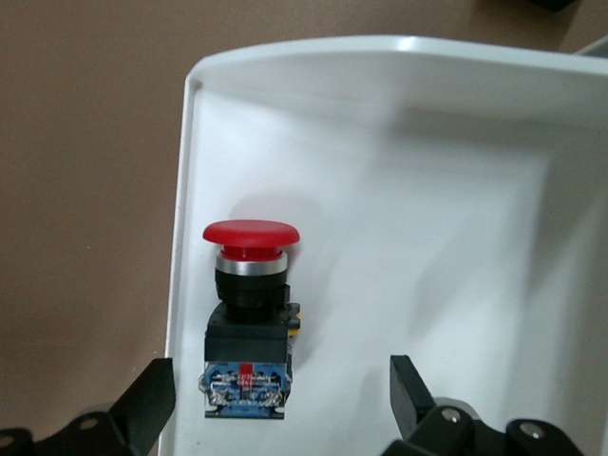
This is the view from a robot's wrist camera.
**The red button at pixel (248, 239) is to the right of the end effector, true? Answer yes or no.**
No

